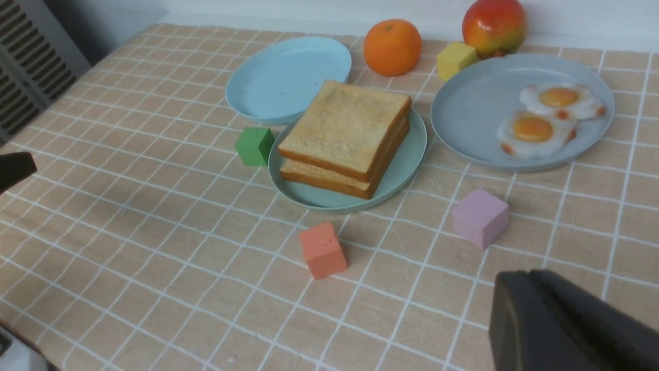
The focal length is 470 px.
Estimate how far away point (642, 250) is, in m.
0.39
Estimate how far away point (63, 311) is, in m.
0.50
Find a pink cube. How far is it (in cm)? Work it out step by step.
Position in the image: (481, 217)
Edge pixels: (462, 236), (499, 198)
Size in pixels = √((499 − 462)² + (236 − 198)²) = 53 px
True size ≈ 4.8 cm
Depth = focal length × true size ÷ size in pixels = 470 × 4.8 ÷ 53 = 42.6 cm
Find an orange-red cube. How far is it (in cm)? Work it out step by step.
Position in the image: (323, 250)
Edge pixels: (312, 226), (331, 274)
Size in pixels = √((331 − 312)² + (274 − 226)²) = 52 px
True size ≈ 4.9 cm
Depth = focal length × true size ÷ size in pixels = 470 × 4.9 ÷ 52 = 44.3 cm
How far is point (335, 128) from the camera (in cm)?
51.9
